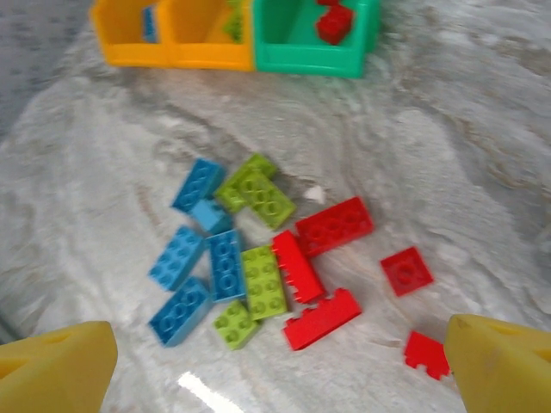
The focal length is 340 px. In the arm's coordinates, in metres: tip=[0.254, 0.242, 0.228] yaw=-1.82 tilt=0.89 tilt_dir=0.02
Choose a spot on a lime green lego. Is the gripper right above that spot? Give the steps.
Lime green lego: pixel (263, 279)
Going straight down, the gripper lands at: (359, 343)
Error right in the picture ≈ -0.077 m
Error up in the picture ≈ 0.057 m
Picture right, in the arm's axes = (cos(yaw), sin(yaw)) = (cos(-1.82), sin(-1.82)) = (-0.247, -0.969)
Picture up, in the arm's axes = (-sin(yaw), cos(yaw)) = (0.969, -0.247)
Move = error right × picture right + error up × picture up = -0.077 × (-0.247, -0.969) + 0.057 × (0.969, -0.247) = (0.074, 0.061) m
Target = tip + move = (0.254, 0.242) + (0.074, 0.061) = (0.328, 0.303) m
Length of the move = √(0.074² + 0.061²) = 0.096 m
Lined up (within 0.02 m)? 0.096 ≥ 0.02, so no
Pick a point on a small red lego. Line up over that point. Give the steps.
Small red lego: pixel (408, 274)
Going straight down, the gripper lands at: (359, 343)
Error right in the picture ≈ 0.046 m
Error up in the picture ≈ 0.050 m
Picture right, in the arm's axes = (cos(yaw), sin(yaw)) = (cos(-1.82), sin(-1.82)) = (-0.247, -0.969)
Picture up, in the arm's axes = (-sin(yaw), cos(yaw)) = (0.969, -0.247)
Move = error right × picture right + error up × picture up = 0.046 × (-0.247, -0.969) + 0.050 × (0.969, -0.247) = (0.037, -0.057) m
Target = tip + move = (0.254, 0.242) + (0.037, -0.057) = (0.291, 0.185) m
Length of the move = √(0.037² + (-0.057)²) = 0.068 m
Lined up already (within 0.02 m)? 0.068 ≥ 0.02, so no
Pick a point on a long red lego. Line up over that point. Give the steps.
Long red lego: pixel (333, 311)
Going straight down, the gripper lands at: (359, 343)
Error right in the picture ≈ -0.014 m
Error up in the picture ≈ 0.023 m
Picture right, in the arm's axes = (cos(yaw), sin(yaw)) = (cos(-1.82), sin(-1.82)) = (-0.247, -0.969)
Picture up, in the arm's axes = (-sin(yaw), cos(yaw)) = (0.969, -0.247)
Move = error right × picture right + error up × picture up = -0.014 × (-0.247, -0.969) + 0.023 × (0.969, -0.247) = (0.026, 0.008) m
Target = tip + move = (0.254, 0.242) + (0.026, 0.008) = (0.280, 0.250) m
Length of the move = √(0.026² + 0.008²) = 0.027 m
Lined up already (within 0.02 m)? 0.027 ≥ 0.02, so no
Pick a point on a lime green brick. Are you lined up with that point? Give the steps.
Lime green brick: pixel (234, 324)
Going straight down, the gripper lands at: (359, 343)
Error right in the picture ≈ -0.105 m
Error up in the picture ≈ 0.019 m
Picture right, in the arm's axes = (cos(yaw), sin(yaw)) = (cos(-1.82), sin(-1.82)) = (-0.247, -0.969)
Picture up, in the arm's axes = (-sin(yaw), cos(yaw)) = (0.969, -0.247)
Move = error right × picture right + error up × picture up = -0.105 × (-0.247, -0.969) + 0.019 × (0.969, -0.247) = (0.044, 0.097) m
Target = tip + move = (0.254, 0.242) + (0.044, 0.097) = (0.298, 0.339) m
Length of the move = √(0.044² + 0.097²) = 0.107 m
Lined up (within 0.02 m)? 0.107 ≥ 0.02, so no
